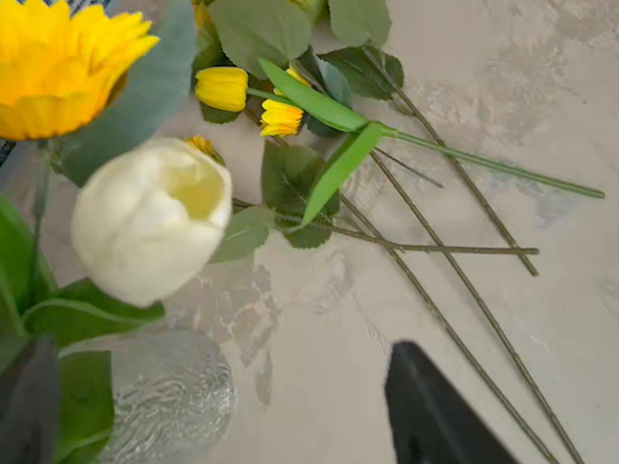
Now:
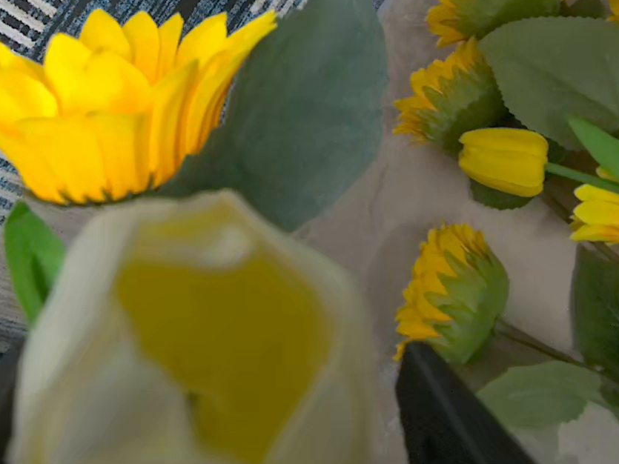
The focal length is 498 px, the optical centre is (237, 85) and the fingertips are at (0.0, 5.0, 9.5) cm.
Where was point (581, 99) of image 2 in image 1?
[266, 46]
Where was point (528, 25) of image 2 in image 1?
out of view
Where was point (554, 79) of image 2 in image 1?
[252, 33]
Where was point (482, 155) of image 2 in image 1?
[211, 85]
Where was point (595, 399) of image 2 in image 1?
[272, 226]
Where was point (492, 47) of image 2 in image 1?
[215, 11]
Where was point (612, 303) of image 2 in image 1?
[281, 170]
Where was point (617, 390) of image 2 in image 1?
[282, 218]
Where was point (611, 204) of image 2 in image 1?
[281, 110]
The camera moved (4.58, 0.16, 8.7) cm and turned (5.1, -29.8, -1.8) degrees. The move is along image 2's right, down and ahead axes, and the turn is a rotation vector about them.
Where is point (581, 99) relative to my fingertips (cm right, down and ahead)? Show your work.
Same point in image 1: (266, 46)
Lens distortion: small, but non-square pixels can throw off triangulation
Depth by eye ≈ 27.8 cm
Right of the camera = (x − centre x) × depth / focal length = (581 − 237) × 27.8 / 498 = 19.2 cm
Down from the camera = (y − centre y) × depth / focal length = (99 − 85) × 27.8 / 498 = 0.8 cm
Offset = (right, down, depth) − fingertips = (19.2, 0.8, 27.8) − (0.0, 5.0, 9.5) = (19.2, -4.2, 18.3) cm
Between the fingers? no
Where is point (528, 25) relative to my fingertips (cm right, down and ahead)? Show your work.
Same point in image 1: out of view, so can't triangulate
Depth by eye ≈ 28.3 cm
Right of the camera ≈ 16.7 cm
Down from the camera ≈ -3.2 cm
Offset = (right, down, depth) − fingertips = (16.7, -3.2, 28.3) − (0.0, 5.0, 9.5) = (16.7, -8.2, 18.8) cm
Between the fingers? no
